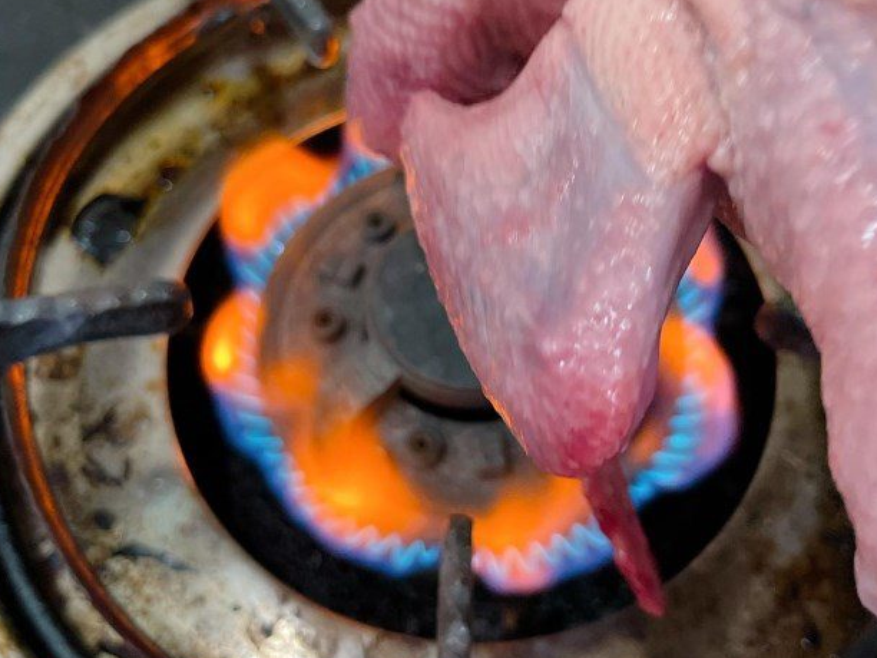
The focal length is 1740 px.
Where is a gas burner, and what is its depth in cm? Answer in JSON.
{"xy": [409, 380], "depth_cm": 36.8}
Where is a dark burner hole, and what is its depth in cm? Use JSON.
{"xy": [419, 594], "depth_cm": 35.7}
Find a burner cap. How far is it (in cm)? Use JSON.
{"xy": [420, 329], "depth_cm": 37.0}
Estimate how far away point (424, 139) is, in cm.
34.0
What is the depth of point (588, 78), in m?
0.305
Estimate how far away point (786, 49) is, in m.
0.284
